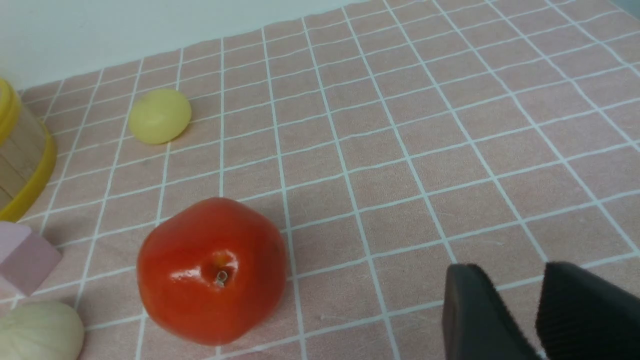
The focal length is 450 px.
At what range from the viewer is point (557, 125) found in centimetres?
33.3

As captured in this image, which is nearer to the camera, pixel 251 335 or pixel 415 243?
pixel 251 335

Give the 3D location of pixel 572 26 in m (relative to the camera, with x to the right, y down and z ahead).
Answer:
(0.221, -0.148, 0.416)

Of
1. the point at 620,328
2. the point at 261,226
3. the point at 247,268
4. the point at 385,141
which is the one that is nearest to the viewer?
the point at 620,328

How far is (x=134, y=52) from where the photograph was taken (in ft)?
1.74

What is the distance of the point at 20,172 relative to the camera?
0.37 meters

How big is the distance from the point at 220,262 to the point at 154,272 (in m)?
0.03

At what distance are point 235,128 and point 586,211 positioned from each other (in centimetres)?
27.8

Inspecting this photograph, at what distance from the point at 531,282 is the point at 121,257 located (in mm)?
266

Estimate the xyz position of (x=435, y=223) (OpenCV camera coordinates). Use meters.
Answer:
(0.068, 0.023, 0.291)

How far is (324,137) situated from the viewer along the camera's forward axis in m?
0.37

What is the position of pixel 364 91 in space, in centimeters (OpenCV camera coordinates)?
(3.1, -8.7, 40.6)

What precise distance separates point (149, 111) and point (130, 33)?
0.18 meters

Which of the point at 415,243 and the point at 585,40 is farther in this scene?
the point at 585,40

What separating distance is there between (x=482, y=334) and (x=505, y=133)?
0.916 feet

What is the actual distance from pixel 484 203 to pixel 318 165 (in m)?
0.12

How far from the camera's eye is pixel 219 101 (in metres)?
0.44

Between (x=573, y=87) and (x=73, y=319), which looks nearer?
(x=73, y=319)

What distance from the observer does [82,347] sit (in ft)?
0.90

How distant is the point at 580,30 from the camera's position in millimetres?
409

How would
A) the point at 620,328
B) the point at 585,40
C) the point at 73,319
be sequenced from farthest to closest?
the point at 585,40 → the point at 73,319 → the point at 620,328

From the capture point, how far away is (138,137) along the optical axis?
39.8cm

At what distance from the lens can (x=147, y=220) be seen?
0.34m
